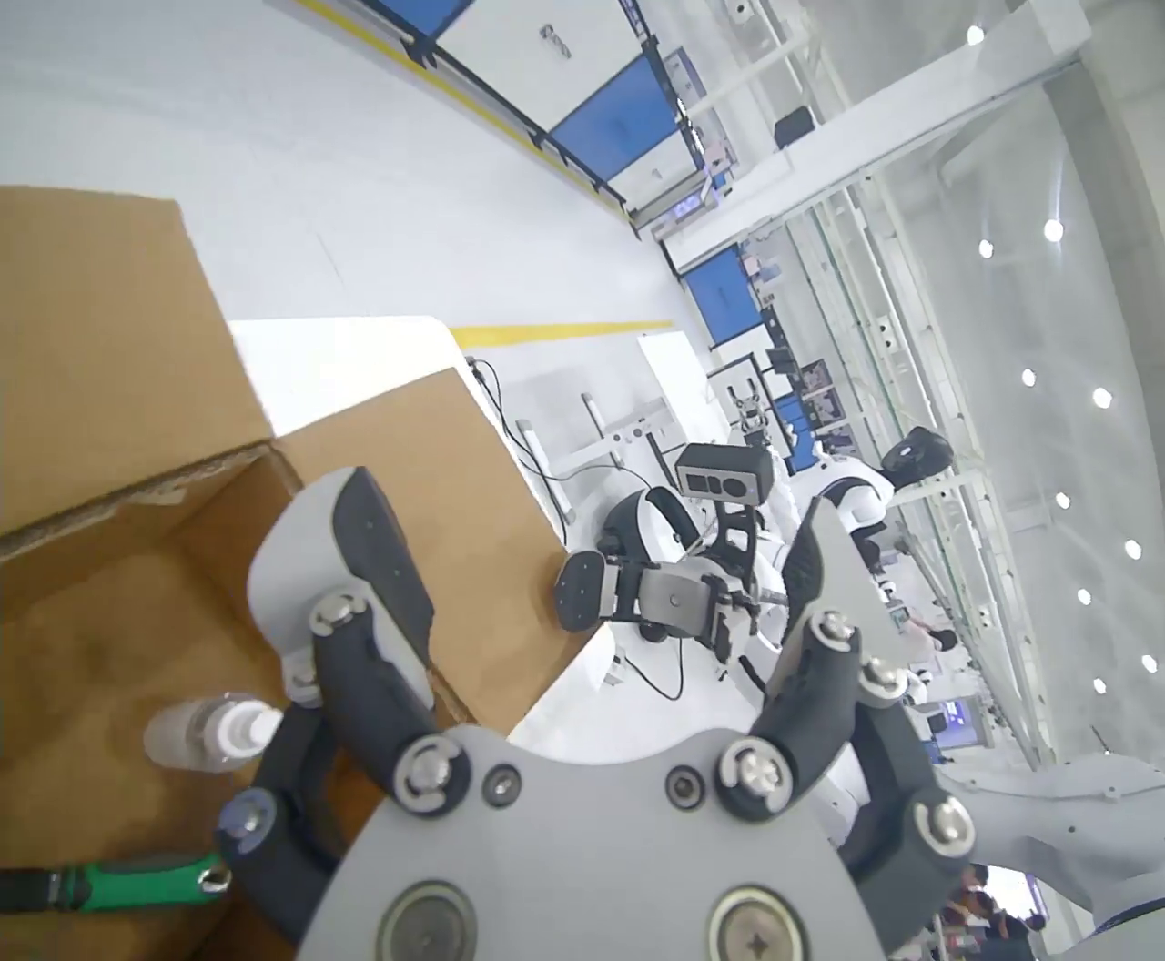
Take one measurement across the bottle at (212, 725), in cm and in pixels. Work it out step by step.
Physical size: about 3.7 cm
Edges: (208, 698), (220, 772)
Size in the image = sqrt((220 - 208)^2 + (772 - 698)^2) = 75 px
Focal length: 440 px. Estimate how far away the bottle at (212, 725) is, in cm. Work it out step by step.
Depth = focal length * physical size / size in the image = 440 * 3.7 / 75 = 21.7 cm
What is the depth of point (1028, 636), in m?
5.384
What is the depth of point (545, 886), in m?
0.048
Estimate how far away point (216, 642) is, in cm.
28.9
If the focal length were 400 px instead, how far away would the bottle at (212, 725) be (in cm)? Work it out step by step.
Depth = focal length * physical size / size in the image = 400 * 3.7 / 75 = 19.7 cm
